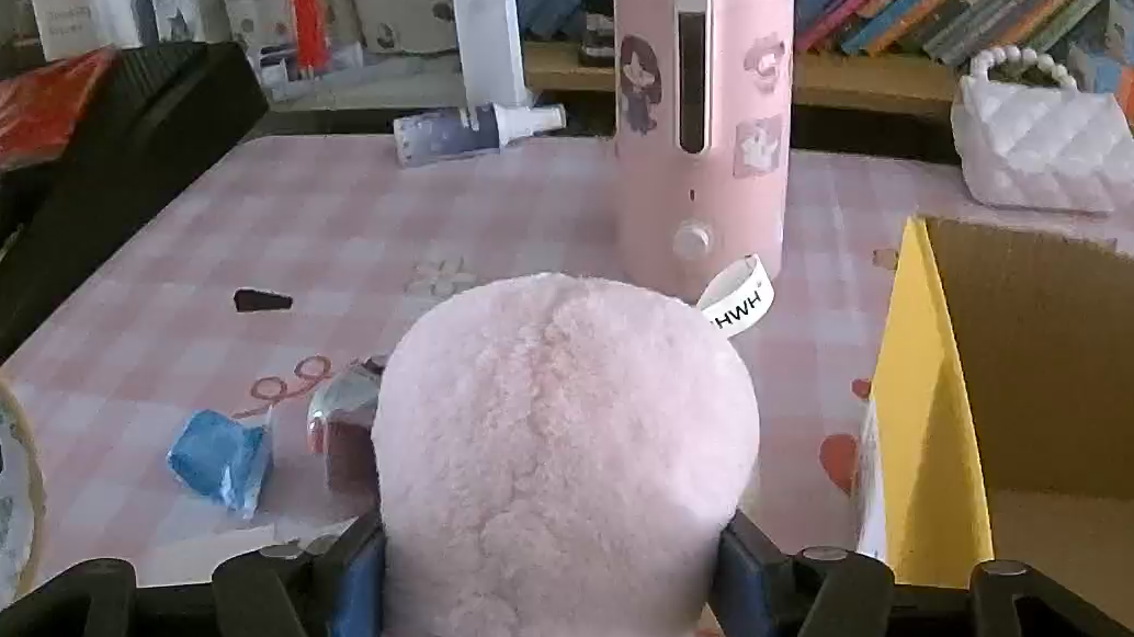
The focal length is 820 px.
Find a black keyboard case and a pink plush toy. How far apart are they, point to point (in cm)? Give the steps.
Black keyboard case: pixel (108, 186), depth ~ 49.9 cm
Pink plush toy: pixel (568, 471), depth ~ 11.2 cm
Difference in the image plane ~ 32.2 cm
Depth difference = 49.9 - 11.2 = 38.7 cm
Total distance = sqrt(difference in the image plane**2 + depth difference**2) = sqrt(32.2**2 + 38.7**2) = 50.3 cm
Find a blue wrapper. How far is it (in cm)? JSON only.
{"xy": [223, 455], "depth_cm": 30.7}
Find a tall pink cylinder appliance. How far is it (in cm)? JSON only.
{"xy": [705, 110], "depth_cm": 33.4}
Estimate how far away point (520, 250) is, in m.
0.453
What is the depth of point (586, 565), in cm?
10.9
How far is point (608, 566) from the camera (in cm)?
10.9
